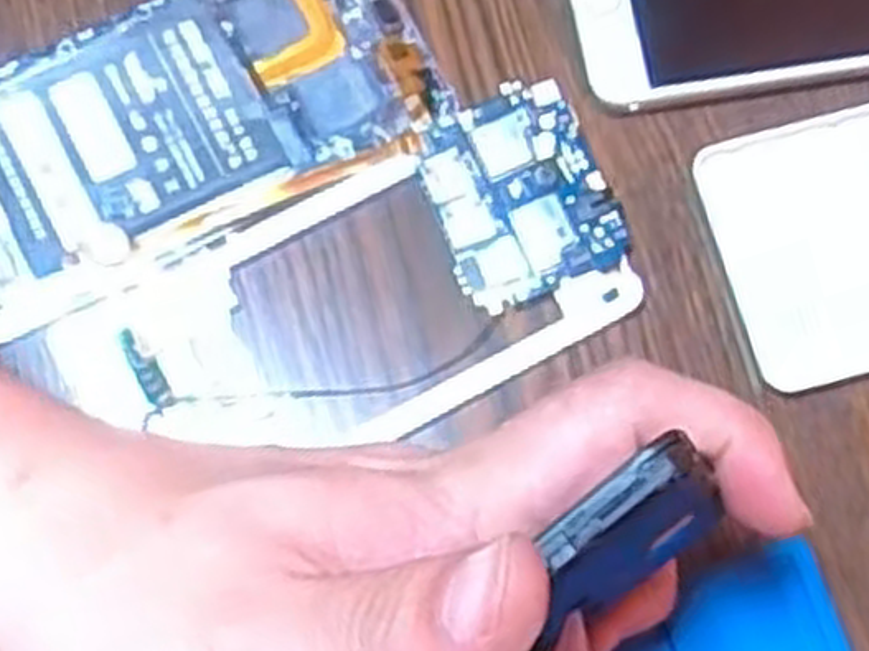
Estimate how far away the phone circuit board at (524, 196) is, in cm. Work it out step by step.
Edges: (480, 101), (554, 292)
Real size ~ 5.5 cm
Size in the image = sqrt((554 - 480)**2 + (292 - 101)**2) = 205 px
Focal length ~ 1250 px
Depth = focal length * real size / size in the image = 1250 * 5.5 / 205 = 33.5 cm
